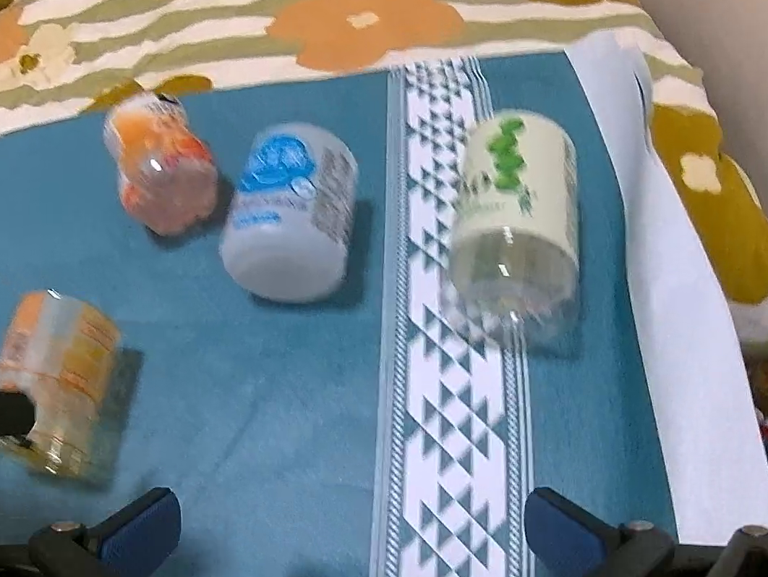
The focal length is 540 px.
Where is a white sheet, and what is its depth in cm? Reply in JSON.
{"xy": [680, 326], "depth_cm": 19.7}
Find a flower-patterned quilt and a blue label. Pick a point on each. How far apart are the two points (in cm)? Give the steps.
Flower-patterned quilt: at (340, 1), depth ≈ 73.0 cm
Blue label: at (282, 163), depth ≈ 24.7 cm
Difference across the image ≈ 49.2 cm
Depth difference = 73.0 - 24.7 = 48.3 cm
Distance = √(difference across the image² + depth difference²) = √(49.2² + 48.3²) = 68.9 cm
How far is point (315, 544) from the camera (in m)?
0.230
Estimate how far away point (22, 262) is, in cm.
33.0
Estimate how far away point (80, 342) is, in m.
0.238
